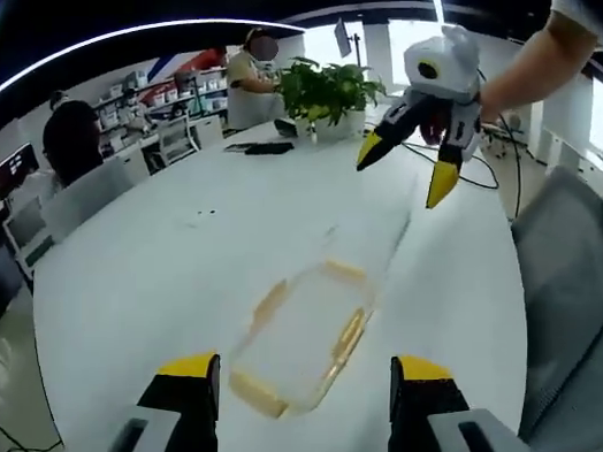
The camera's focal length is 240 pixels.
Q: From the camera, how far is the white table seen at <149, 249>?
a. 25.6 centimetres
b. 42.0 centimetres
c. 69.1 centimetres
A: b
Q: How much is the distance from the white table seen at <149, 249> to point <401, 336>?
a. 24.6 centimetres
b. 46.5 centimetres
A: b
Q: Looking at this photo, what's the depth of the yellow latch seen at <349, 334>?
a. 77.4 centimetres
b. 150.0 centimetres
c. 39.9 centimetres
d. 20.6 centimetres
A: d
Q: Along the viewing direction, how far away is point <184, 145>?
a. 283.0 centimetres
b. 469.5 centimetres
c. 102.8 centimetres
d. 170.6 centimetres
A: a
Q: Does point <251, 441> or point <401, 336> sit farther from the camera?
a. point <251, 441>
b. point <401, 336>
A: b
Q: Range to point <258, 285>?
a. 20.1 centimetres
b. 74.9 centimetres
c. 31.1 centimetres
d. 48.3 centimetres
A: c
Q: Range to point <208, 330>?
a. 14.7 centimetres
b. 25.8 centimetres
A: b
